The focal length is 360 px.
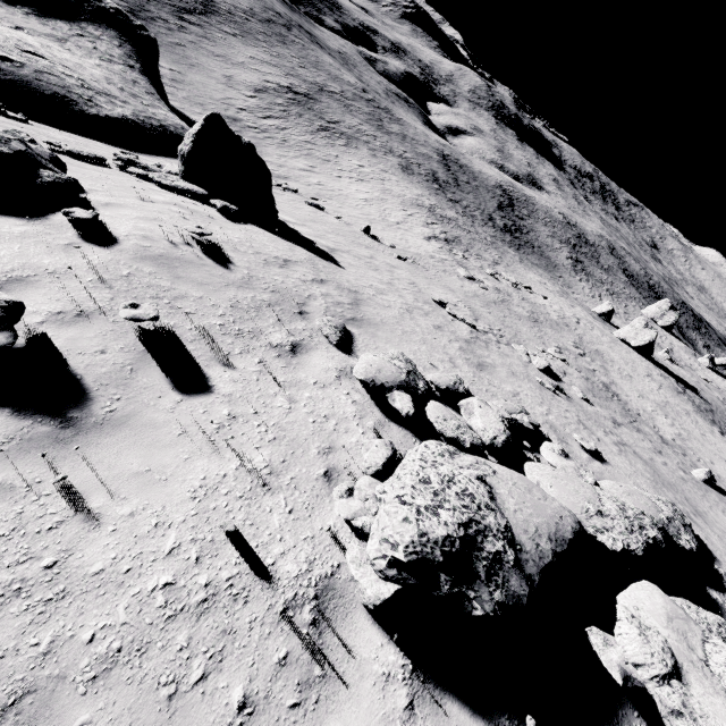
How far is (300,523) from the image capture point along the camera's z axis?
12.5 feet

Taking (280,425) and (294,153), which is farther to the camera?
(294,153)

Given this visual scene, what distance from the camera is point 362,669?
308 cm

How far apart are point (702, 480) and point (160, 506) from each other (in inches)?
613

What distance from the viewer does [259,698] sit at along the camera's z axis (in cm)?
280

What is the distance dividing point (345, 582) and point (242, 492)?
1408 mm

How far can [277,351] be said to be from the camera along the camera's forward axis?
20.9 ft

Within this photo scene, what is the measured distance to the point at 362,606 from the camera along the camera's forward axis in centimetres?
341

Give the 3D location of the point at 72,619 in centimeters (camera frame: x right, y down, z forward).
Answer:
(-222, 196, 277)

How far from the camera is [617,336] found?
105ft

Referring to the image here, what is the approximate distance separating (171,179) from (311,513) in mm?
12265

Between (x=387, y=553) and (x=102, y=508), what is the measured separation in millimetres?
2684

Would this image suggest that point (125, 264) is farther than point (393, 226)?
No

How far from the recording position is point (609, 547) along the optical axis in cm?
460

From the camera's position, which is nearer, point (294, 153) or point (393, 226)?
point (393, 226)

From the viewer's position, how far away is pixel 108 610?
2.87 metres

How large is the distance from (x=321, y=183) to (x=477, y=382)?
28.0 metres

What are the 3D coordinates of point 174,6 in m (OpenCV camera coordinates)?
(-24.89, -47.02, 47.84)

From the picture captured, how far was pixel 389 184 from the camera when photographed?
41.4 meters

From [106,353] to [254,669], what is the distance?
411 centimetres

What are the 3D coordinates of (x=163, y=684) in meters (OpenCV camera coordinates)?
(-1.48, 2.39, 2.69)

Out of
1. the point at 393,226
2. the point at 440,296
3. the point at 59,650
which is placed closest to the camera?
the point at 59,650

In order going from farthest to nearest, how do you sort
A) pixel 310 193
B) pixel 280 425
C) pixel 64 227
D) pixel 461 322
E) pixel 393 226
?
pixel 393 226 > pixel 310 193 > pixel 461 322 > pixel 64 227 > pixel 280 425
